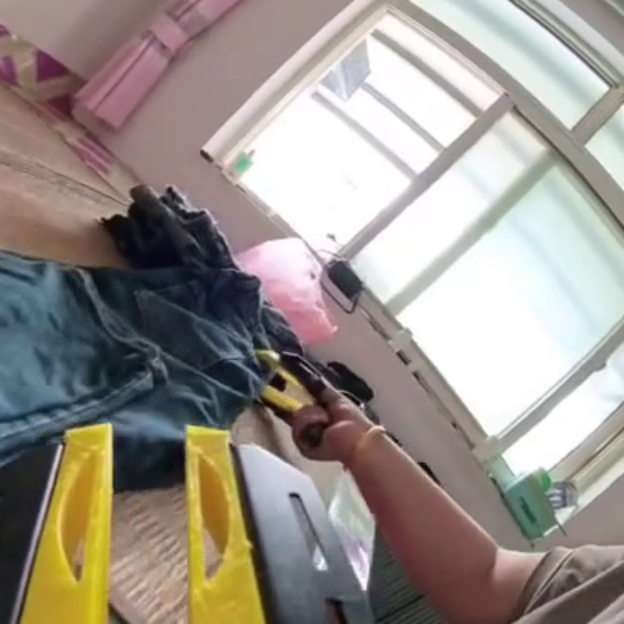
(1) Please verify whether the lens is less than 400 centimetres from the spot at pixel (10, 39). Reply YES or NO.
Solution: YES
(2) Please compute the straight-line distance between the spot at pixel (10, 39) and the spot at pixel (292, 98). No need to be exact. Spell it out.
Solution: one hundred forty-three centimetres
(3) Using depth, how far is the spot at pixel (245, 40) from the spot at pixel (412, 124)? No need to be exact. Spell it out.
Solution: ninety-three centimetres
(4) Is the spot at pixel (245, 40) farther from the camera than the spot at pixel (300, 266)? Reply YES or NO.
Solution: YES
